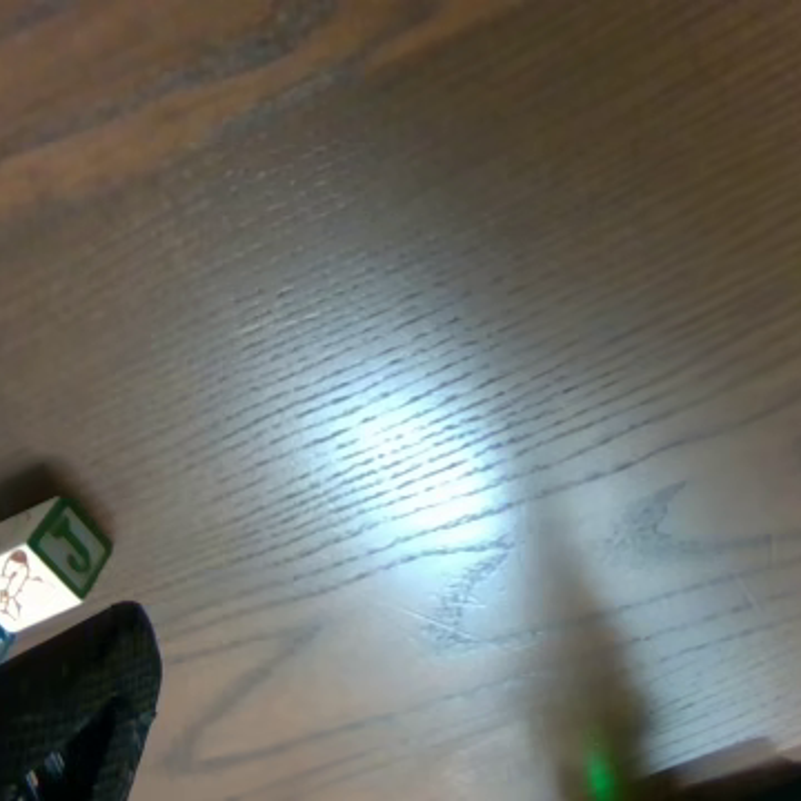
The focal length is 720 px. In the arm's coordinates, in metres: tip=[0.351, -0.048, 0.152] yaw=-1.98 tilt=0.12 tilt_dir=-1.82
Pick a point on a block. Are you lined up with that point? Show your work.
Block: at (30, 570)
Going straight down, the gripper lands at: (447, 308)
Error right in the picture ≈ -0.144 m
Error up in the picture ≈ -0.079 m
Picture right, in the arm's axes = (cos(yaw), sin(yaw)) = (cos(-1.98), sin(-1.98)) = (-0.398, -0.917)
Picture up, in the arm's axes = (-sin(yaw), cos(yaw)) = (0.917, -0.398)
Move = error right × picture right + error up × picture up = -0.144 × (-0.398, -0.917) + (-0.079) × (0.917, -0.398) = (-0.015, 0.163) m
New position = tip + move = (0.351, -0.048) + (-0.015, 0.163) = (0.336, 0.115) m
Length of the move = √((-0.015)² + 0.163²) = 0.164 m
Lined up (within 0.02 m)? 0.164 ≥ 0.02, so no
